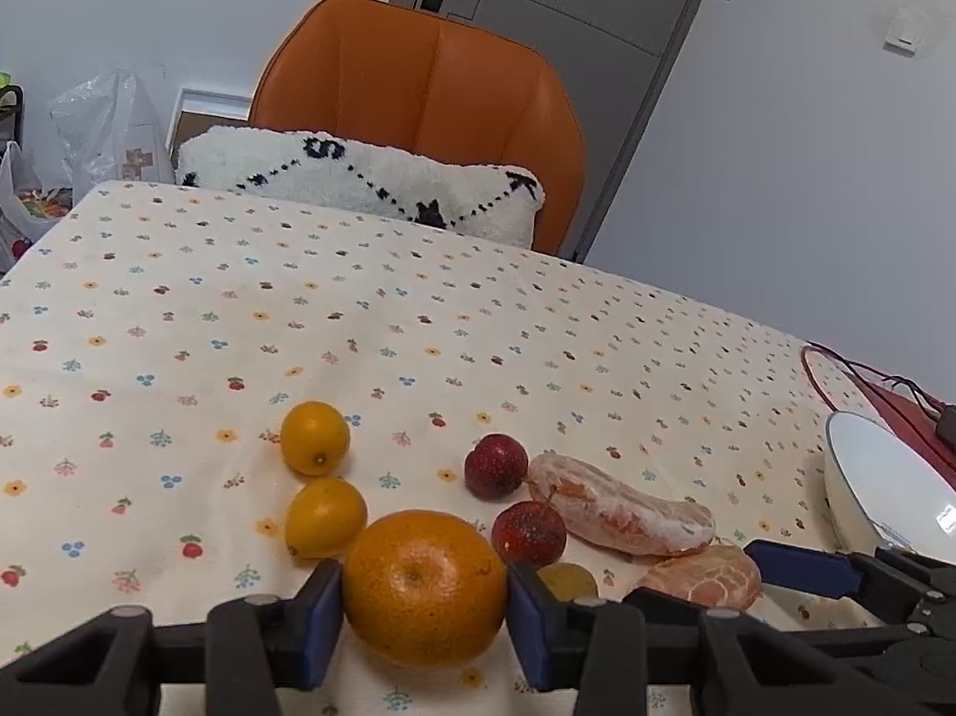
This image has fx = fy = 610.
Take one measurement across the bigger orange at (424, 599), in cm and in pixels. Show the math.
True size ≈ 3.8 cm
Opposite edges: (424, 510), (424, 667)
Apparent size = 667 - 510 = 157 px
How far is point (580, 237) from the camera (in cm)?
196.7
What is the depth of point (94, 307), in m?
0.247
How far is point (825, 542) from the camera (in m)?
0.288
